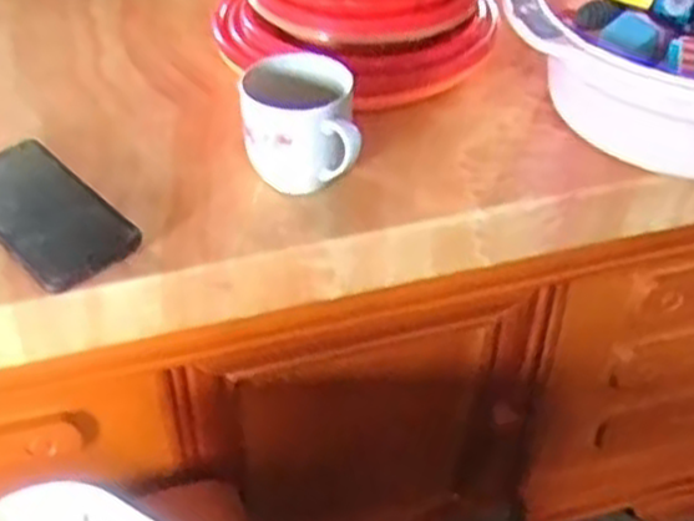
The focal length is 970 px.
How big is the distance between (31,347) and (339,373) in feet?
0.981

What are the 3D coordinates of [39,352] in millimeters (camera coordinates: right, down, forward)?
(-211, 63, 659)

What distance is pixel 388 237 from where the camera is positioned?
680mm

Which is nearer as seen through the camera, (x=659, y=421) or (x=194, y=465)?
(x=194, y=465)

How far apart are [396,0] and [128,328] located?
0.345 meters

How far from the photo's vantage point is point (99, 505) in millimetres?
663

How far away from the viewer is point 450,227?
687 mm

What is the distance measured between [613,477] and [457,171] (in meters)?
0.472

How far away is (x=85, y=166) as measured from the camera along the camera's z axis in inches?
29.07

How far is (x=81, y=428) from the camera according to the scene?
0.764 m

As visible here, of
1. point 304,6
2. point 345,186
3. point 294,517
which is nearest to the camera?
point 345,186

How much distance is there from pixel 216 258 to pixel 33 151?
17.5 cm

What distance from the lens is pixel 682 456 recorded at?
105.1cm

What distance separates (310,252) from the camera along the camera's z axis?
666 millimetres

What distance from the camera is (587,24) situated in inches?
31.57

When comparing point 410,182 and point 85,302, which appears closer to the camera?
point 85,302

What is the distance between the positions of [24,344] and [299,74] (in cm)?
26.9

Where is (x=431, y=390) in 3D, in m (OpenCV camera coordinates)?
(0.079, 0.121, 0.912)

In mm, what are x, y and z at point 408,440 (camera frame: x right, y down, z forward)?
(60, 178, 965)

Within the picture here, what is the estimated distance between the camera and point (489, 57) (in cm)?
82.7

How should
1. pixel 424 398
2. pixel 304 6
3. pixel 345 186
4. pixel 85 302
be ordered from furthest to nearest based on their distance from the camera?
pixel 424 398
pixel 304 6
pixel 345 186
pixel 85 302

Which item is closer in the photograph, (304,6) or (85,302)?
(85,302)

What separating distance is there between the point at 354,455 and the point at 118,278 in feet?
1.372
